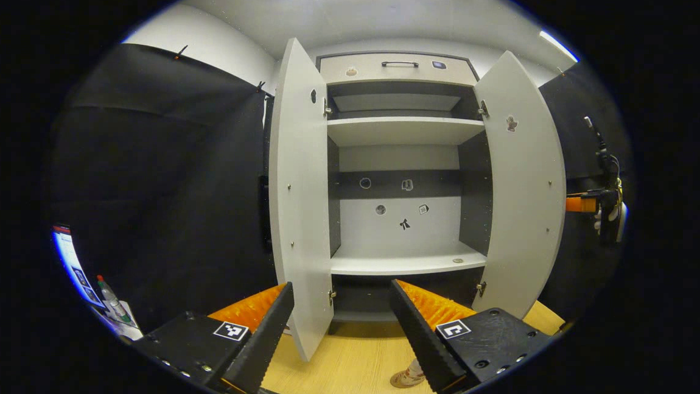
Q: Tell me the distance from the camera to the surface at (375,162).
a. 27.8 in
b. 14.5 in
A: a.
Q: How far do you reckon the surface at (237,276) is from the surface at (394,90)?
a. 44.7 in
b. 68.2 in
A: a.
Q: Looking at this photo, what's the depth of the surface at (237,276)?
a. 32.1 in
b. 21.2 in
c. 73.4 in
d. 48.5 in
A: a.
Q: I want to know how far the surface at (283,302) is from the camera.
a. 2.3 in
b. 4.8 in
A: b.
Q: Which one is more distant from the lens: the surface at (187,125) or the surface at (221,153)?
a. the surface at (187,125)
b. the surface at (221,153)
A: b.
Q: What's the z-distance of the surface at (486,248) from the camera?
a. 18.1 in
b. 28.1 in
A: a.
